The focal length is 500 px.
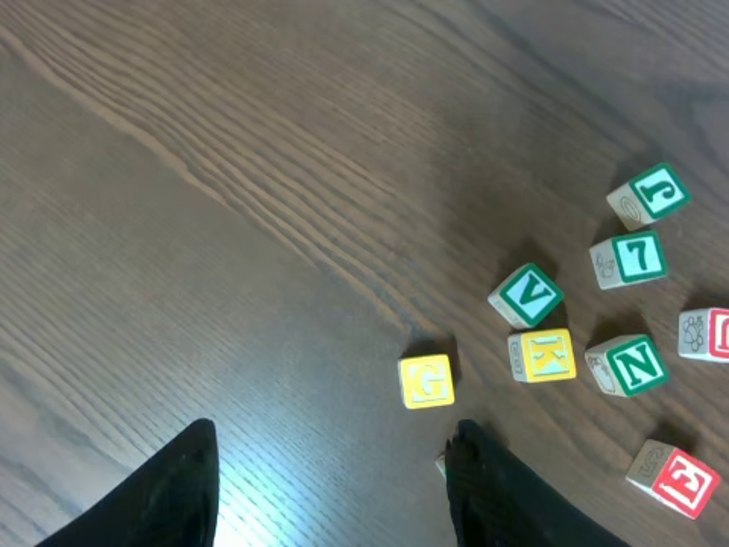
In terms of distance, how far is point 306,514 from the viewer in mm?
322

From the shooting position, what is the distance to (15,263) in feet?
1.143

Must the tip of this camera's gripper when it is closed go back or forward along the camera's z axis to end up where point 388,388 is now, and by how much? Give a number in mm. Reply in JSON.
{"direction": "forward", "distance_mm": 241}

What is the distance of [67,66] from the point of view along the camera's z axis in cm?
37.5

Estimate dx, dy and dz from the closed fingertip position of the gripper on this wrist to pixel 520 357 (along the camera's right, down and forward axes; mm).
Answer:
(105, 19, 221)

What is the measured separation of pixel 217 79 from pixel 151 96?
0.054 meters

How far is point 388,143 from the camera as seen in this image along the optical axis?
0.364 metres

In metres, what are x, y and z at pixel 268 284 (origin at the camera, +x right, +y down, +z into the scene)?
(-0.069, 0.008, 0.347)

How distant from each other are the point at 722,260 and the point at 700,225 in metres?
0.027

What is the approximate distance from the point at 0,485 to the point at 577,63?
51.3 centimetres

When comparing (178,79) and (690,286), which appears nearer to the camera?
(690,286)

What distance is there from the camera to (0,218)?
1.162 feet

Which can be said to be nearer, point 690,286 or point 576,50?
point 690,286

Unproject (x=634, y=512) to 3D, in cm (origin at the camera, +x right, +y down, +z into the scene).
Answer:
(17.1, 15.2, 32.4)

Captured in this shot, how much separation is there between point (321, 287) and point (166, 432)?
0.146 meters

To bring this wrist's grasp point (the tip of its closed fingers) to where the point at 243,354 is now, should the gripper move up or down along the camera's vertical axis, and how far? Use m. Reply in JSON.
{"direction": "down", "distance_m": 0.023}

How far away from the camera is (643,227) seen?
354mm

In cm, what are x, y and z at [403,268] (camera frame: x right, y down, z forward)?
(2.6, -0.4, 34.9)

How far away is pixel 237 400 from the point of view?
0.334 metres

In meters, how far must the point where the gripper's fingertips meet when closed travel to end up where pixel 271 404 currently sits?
0.251

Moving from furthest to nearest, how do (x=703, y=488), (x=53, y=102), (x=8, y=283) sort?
(x=53, y=102)
(x=8, y=283)
(x=703, y=488)

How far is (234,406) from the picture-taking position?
33.3 cm

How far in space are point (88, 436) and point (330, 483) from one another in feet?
0.562

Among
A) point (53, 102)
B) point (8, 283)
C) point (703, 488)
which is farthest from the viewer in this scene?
point (53, 102)

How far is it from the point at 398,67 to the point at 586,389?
26.5 centimetres

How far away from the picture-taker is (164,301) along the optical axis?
345 millimetres
